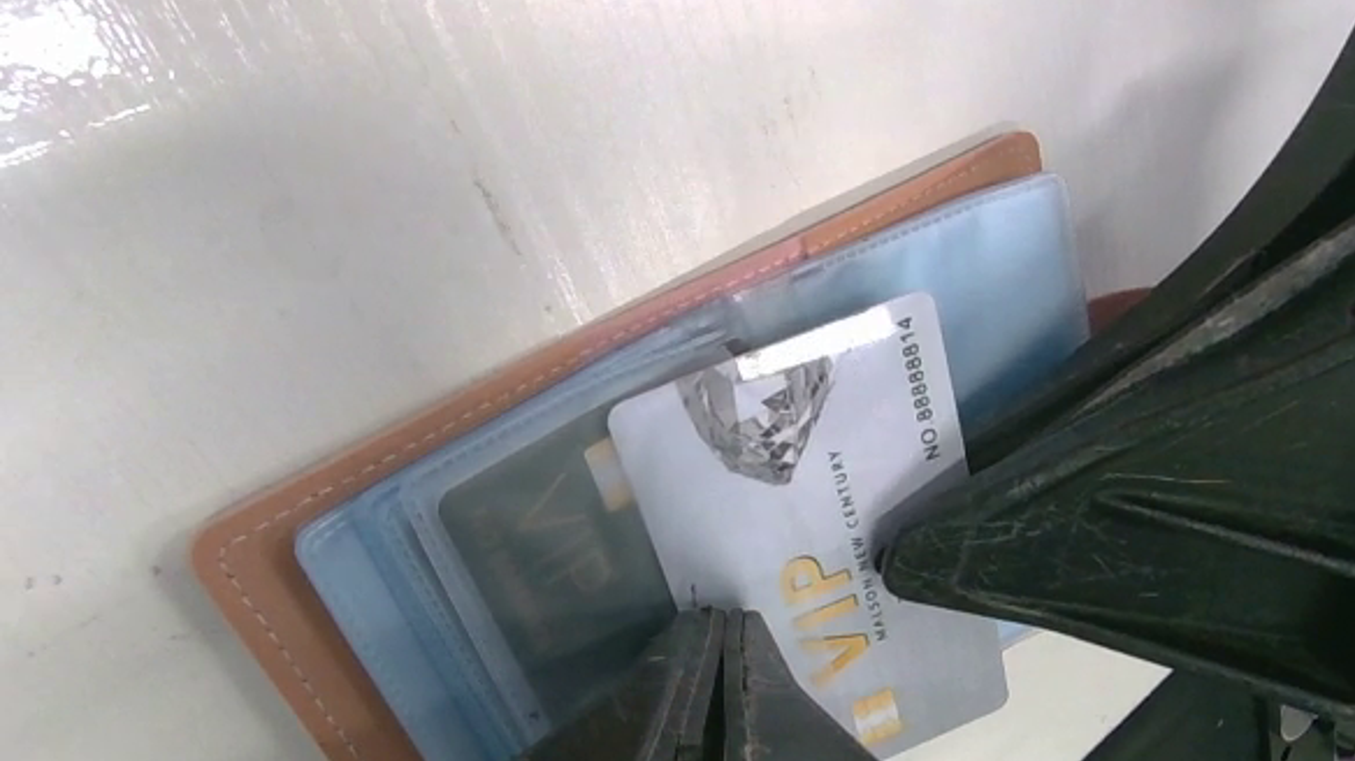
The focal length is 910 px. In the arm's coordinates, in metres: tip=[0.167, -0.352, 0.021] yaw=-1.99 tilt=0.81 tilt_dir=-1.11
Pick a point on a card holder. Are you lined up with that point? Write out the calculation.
Card holder: at (249, 574)
Spot straight below the gripper: (694, 598)
Gap right in the picture ≈ -0.066 m
Gap up in the picture ≈ 0.019 m
Picture right, in the arm's axes = (cos(yaw), sin(yaw)) = (cos(-1.99), sin(-1.99)) = (-0.407, -0.913)
Picture up, in the arm's axes = (-sin(yaw), cos(yaw)) = (0.913, -0.407)
Move = gap right × picture right + gap up × picture up = -0.066 × (-0.407, -0.913) + 0.019 × (0.913, -0.407) = (0.044, 0.053) m
New position = tip + move = (0.167, -0.352) + (0.044, 0.053) = (0.211, -0.299) m
Distance to move = √(0.044² + 0.053²) = 0.069 m
Lined up (within 0.02 m)? 0.069 ≥ 0.02, so no
